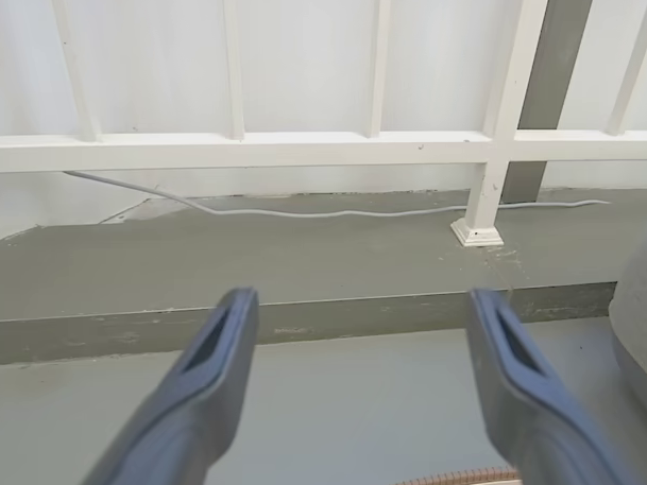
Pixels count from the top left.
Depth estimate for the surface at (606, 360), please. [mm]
About 735 millimeters
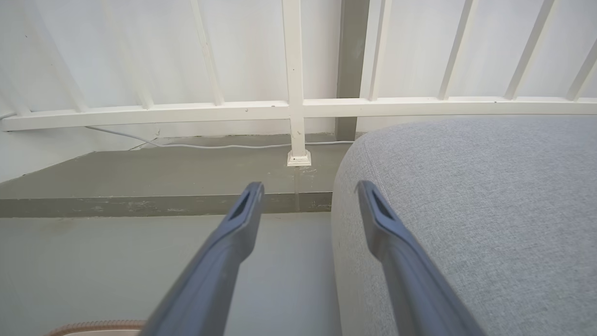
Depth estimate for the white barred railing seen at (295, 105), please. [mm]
About 601 millimeters
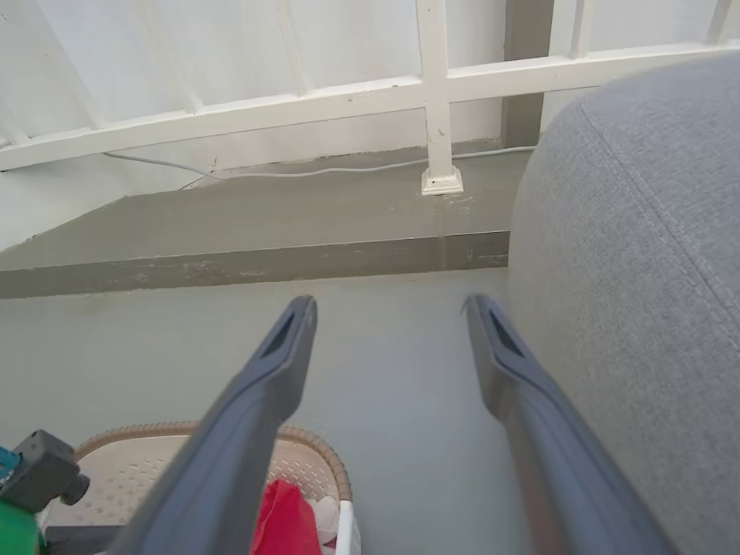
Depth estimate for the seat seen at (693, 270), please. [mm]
About 149 millimeters
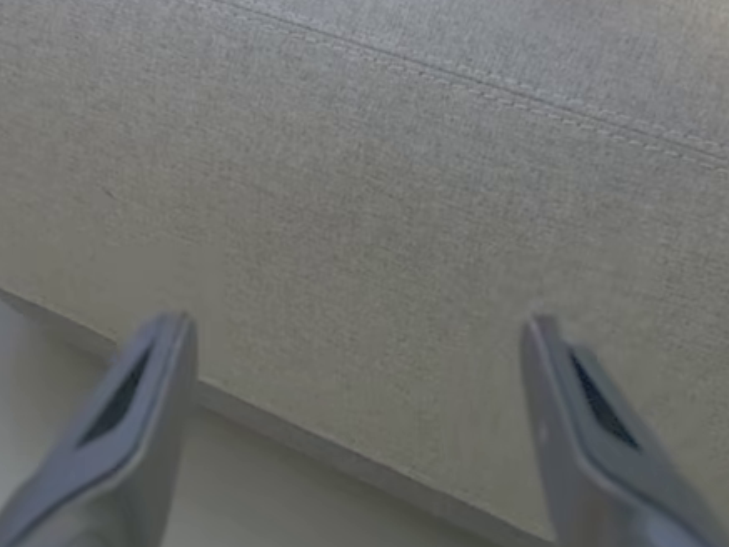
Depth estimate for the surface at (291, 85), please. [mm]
About 330 millimeters
